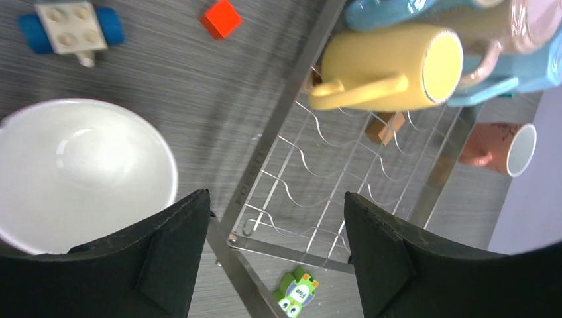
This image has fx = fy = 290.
[request] Which direction, right or left, gets the yellow mug at (393, 66) over to the salmon mug at (498, 149)?
[reply] right
[request] To be at the yellow mug at (393, 66), must the salmon mug at (498, 149) go farther from the camera or closer to it?
[reply] closer
[request] On screen, must the salmon mug at (498, 149) move down or up to reach the yellow mug at (393, 66)?
[reply] up
